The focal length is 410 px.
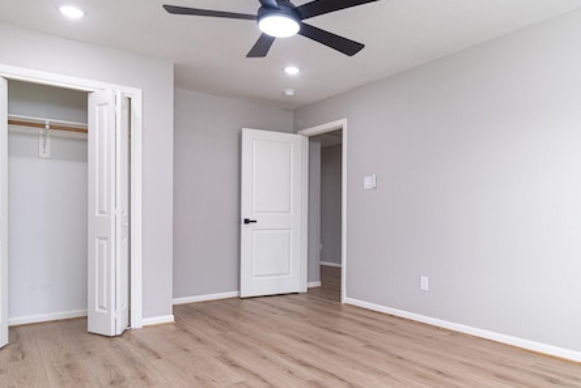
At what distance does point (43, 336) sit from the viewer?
3.62 meters

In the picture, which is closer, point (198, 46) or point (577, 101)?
point (577, 101)

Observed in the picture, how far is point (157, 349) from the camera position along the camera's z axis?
322 centimetres

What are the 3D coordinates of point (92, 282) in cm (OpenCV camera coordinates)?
(-174, 79, 374)

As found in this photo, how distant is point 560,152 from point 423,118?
1383 millimetres

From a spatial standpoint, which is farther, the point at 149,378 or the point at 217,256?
the point at 217,256

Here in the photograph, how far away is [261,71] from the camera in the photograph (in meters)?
4.41

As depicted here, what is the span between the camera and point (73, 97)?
4392 mm

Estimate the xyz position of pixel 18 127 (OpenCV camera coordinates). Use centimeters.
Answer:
(-252, -61, 412)

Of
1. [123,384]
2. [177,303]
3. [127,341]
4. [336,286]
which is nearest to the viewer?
[123,384]

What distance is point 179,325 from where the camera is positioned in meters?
3.92

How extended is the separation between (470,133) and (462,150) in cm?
16

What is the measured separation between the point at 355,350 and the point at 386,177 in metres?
2.02

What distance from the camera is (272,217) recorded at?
17.9ft

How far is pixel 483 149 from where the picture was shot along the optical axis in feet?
11.5

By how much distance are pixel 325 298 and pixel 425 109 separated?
2605 mm

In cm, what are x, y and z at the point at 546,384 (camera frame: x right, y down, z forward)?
(159, 118, 238)

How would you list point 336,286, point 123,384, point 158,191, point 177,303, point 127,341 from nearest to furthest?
point 123,384
point 127,341
point 158,191
point 177,303
point 336,286

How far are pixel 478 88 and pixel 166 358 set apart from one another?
3.36 meters

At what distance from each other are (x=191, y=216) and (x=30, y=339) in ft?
6.78

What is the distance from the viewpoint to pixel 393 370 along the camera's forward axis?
8.79 ft

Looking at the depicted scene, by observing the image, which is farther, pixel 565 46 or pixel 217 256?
pixel 217 256

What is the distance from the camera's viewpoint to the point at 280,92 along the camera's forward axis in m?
5.15
